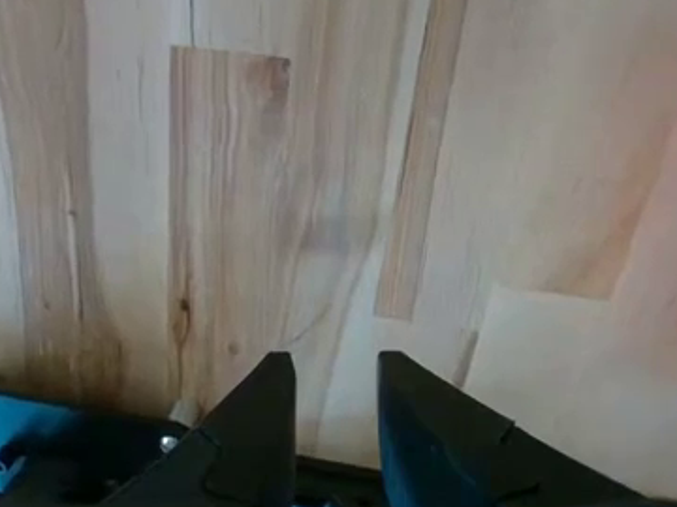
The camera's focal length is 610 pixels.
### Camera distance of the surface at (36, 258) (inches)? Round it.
10

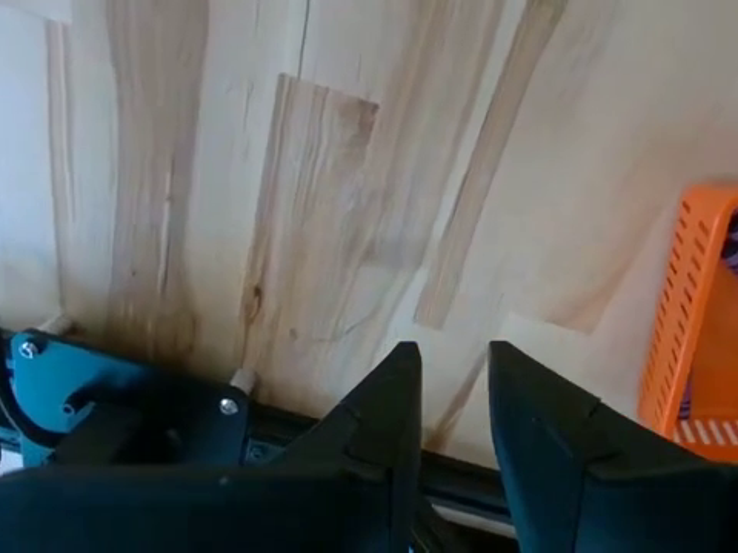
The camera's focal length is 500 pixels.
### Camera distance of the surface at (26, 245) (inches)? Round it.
11

